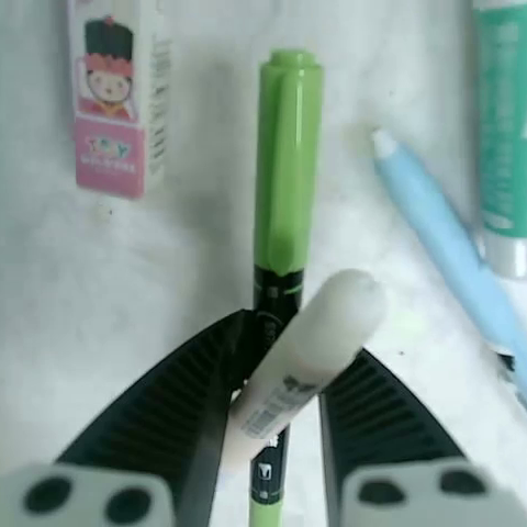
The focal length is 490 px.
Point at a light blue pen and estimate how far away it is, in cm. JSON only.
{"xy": [419, 200], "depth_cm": 11.8}
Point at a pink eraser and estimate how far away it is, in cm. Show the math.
Location: (119, 46)
Edges: (74, 98), (166, 98)
Size in pixels = 166 - 74 = 92 px
Real size ≈ 2.0 cm
Depth = focal length · real size / size in pixels = 490 · 2.0 / 92 = 10.7 cm
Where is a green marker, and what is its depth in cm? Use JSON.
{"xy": [292, 76], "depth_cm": 9.4}
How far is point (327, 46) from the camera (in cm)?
10.9
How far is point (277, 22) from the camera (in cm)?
10.8
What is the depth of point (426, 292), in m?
0.14
